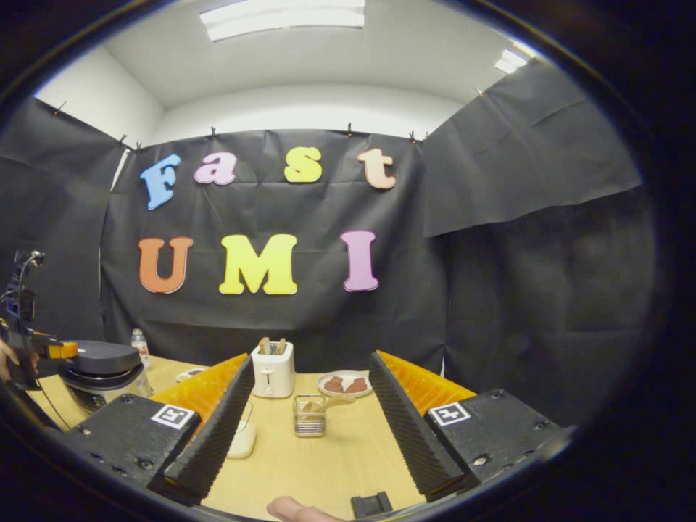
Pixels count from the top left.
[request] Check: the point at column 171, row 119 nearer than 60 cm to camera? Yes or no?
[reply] No
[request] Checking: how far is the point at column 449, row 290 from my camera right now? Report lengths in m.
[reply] About 1.09 m
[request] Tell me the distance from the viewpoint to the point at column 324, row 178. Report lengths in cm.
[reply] About 114 cm
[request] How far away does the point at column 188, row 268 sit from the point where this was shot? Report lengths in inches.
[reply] About 35 in
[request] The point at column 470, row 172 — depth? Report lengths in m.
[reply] About 0.87 m
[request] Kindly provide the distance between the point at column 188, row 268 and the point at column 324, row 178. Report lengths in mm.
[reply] About 846 mm
